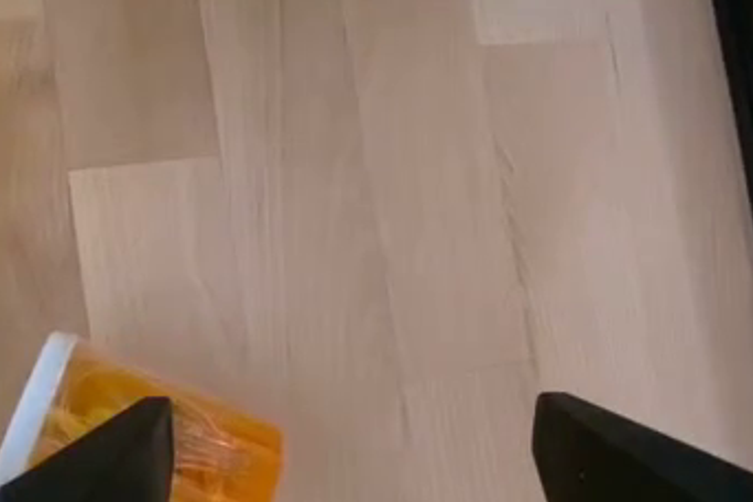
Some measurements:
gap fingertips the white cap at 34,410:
3.4 in
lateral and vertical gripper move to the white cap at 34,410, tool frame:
left: 2.7 in, down: 0.9 in
